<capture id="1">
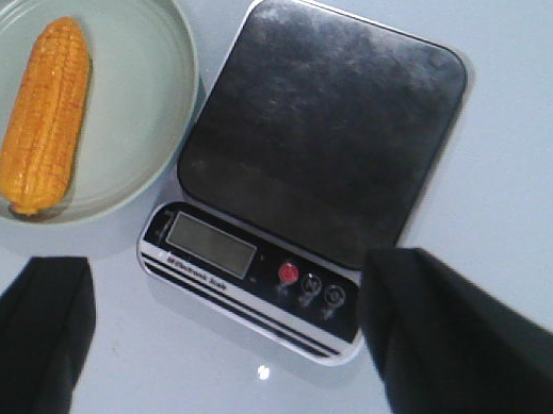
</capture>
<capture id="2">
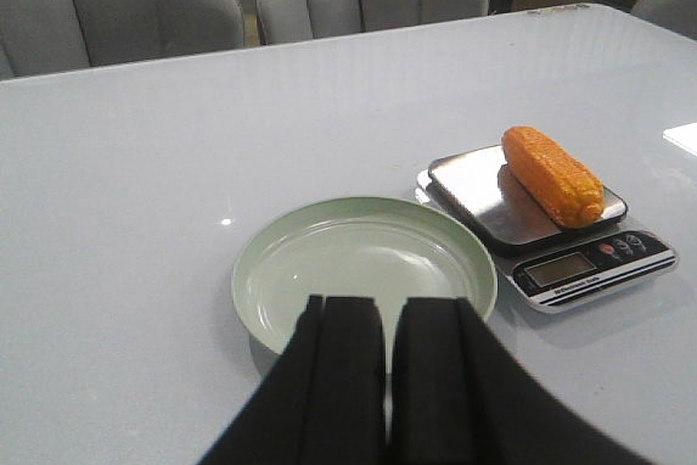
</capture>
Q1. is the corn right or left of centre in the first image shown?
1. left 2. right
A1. 1.

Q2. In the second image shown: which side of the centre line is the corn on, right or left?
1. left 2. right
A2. 2.

